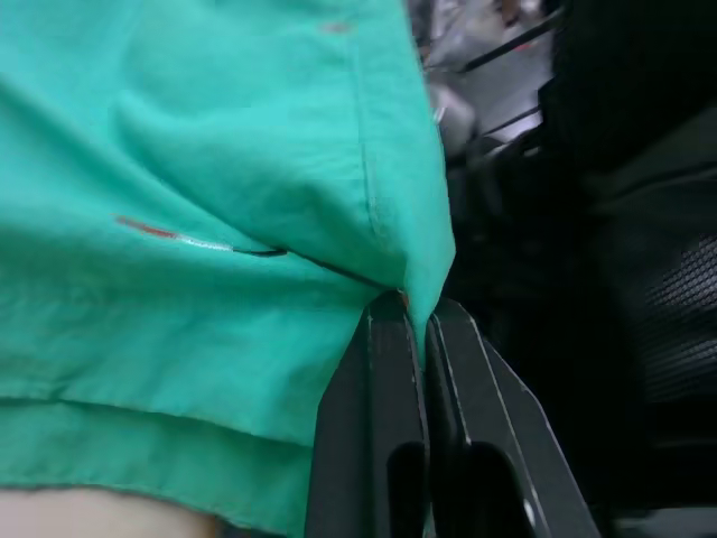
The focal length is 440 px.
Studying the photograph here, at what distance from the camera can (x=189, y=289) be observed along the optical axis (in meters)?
0.10

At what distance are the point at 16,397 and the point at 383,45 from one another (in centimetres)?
11.9

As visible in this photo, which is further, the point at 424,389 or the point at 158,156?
the point at 158,156

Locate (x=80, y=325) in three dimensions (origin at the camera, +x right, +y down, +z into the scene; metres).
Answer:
(-0.059, 0.012, 0.093)

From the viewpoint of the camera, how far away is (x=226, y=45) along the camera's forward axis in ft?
0.40

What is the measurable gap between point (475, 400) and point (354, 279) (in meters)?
0.04

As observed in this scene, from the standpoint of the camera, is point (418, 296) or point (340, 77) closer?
point (418, 296)

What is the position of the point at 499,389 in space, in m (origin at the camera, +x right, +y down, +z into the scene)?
(0.021, 0.018, 0.066)

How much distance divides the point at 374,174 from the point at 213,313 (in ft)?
0.15

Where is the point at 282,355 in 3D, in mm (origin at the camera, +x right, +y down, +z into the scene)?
(-16, 18, 92)

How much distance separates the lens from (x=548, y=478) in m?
0.06

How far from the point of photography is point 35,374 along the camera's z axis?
3.52 inches

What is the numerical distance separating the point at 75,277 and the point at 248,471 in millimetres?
55

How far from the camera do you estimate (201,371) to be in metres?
0.09

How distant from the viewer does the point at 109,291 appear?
94 mm

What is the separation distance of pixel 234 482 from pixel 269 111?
8.5 centimetres

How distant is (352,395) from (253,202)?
0.171ft

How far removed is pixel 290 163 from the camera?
9.8cm

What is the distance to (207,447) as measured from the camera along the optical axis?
0.298 ft

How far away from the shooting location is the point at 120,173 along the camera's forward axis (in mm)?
103
